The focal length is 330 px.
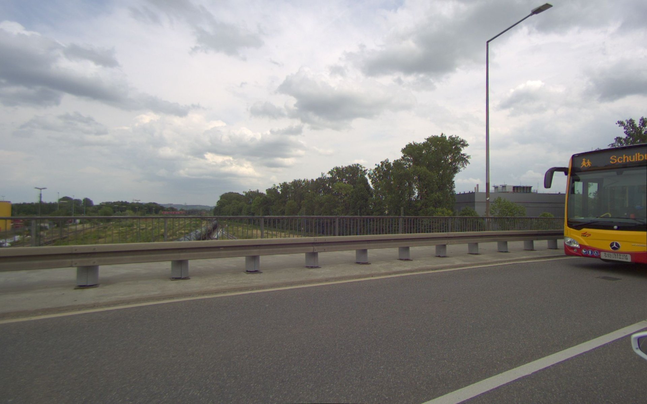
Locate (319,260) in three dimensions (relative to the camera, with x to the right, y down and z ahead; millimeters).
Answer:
(-139, 1202, 7410)

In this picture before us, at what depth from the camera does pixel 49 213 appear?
23.0 feet

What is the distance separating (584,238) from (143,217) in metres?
11.5

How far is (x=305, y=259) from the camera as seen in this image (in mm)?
7047

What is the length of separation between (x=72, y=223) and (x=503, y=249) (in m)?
11.2

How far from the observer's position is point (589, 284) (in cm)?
615

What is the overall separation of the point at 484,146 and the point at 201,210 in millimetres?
12077

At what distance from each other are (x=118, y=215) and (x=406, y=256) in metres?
6.98

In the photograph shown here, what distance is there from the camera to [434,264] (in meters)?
7.63

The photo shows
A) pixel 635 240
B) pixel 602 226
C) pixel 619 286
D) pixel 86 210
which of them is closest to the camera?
pixel 619 286

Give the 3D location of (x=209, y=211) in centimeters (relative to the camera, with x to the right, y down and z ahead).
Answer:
(-306, 19, 871)

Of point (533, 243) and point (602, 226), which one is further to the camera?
point (533, 243)

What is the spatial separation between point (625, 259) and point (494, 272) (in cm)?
536

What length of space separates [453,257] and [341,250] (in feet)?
9.60

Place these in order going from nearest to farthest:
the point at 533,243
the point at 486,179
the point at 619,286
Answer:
the point at 619,286 → the point at 533,243 → the point at 486,179

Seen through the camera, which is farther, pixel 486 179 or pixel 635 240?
pixel 486 179

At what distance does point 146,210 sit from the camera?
7.94 metres

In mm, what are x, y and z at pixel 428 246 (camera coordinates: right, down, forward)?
(3152, 1254, 10200)

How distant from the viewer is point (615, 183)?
8.51 metres

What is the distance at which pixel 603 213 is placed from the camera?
9810mm

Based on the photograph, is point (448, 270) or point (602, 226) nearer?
point (448, 270)

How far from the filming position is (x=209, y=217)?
870 cm

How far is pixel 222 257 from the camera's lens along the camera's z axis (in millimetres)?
7459
